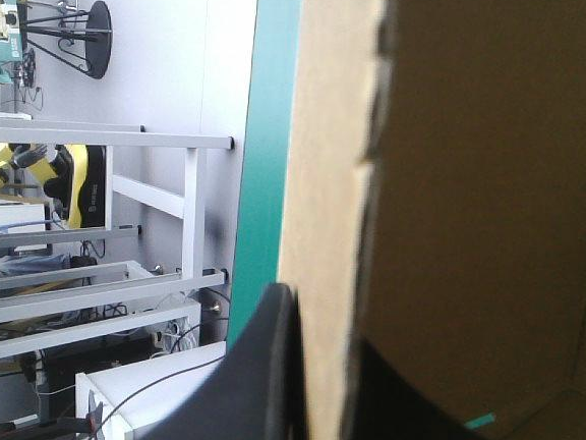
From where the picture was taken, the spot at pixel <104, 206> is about 307.9 cm away.
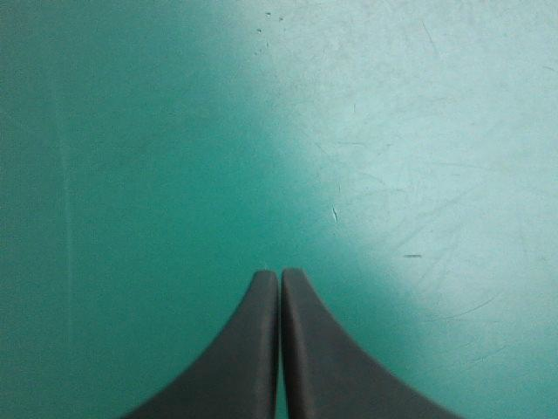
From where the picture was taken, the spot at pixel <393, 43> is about 29.3 cm away.
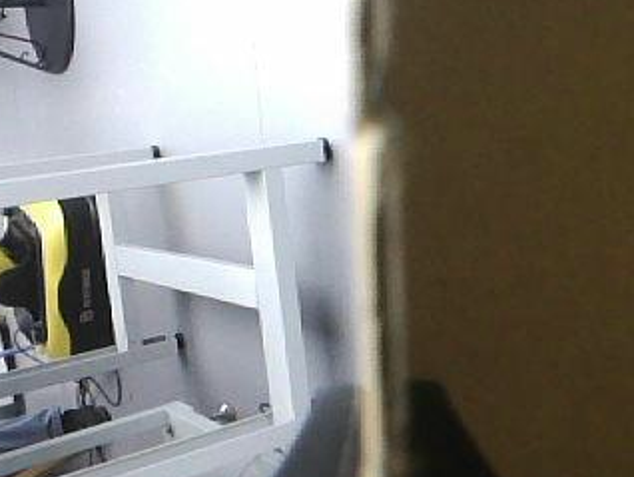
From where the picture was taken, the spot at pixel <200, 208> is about 268.8 cm away.
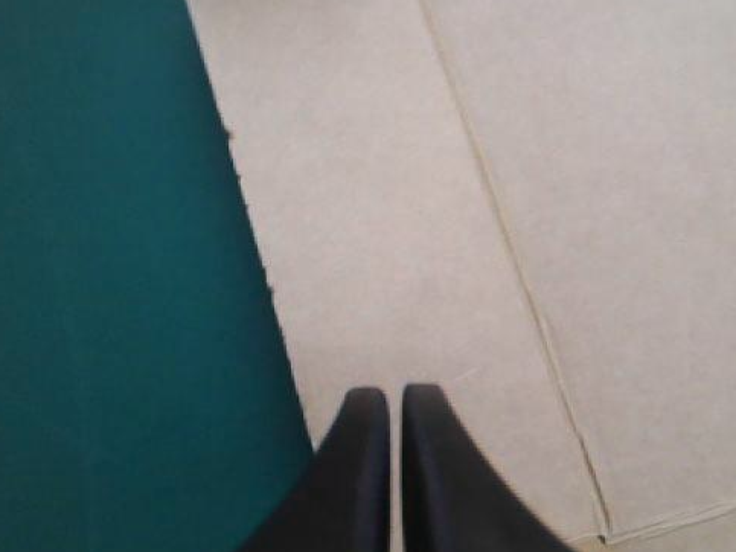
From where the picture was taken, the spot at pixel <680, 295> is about 30.8 cm away.
